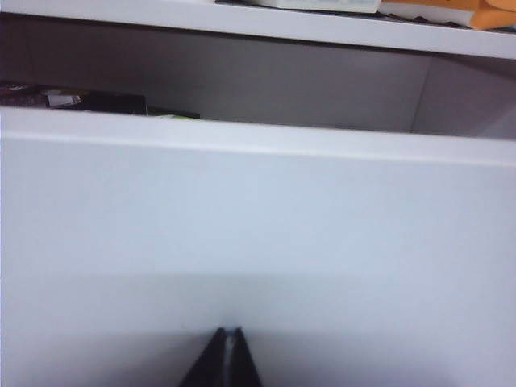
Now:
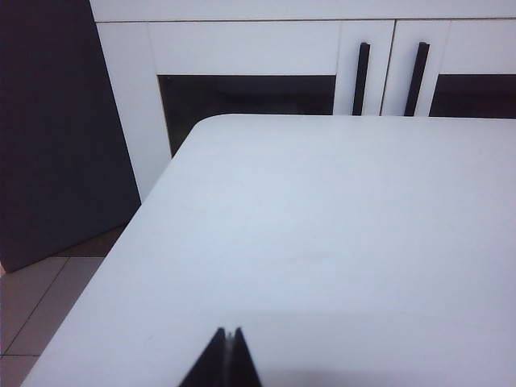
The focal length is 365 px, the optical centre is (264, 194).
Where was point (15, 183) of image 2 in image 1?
out of view
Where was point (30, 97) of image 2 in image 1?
out of view
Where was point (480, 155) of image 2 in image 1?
out of view
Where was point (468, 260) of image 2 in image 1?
out of view
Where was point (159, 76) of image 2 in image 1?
out of view
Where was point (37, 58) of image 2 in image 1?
out of view
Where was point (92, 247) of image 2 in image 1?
out of view
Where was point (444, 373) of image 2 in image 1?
out of view
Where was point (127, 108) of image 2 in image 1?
out of view
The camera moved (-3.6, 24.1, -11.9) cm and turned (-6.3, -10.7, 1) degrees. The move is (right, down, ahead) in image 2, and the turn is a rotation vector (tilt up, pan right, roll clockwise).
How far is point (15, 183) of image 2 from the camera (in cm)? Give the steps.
In image 1: out of view, so can't triangulate
Depth ~ 115.3 cm
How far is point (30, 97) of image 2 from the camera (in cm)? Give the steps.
In image 1: out of view, so can't triangulate
Depth ~ 99.9 cm
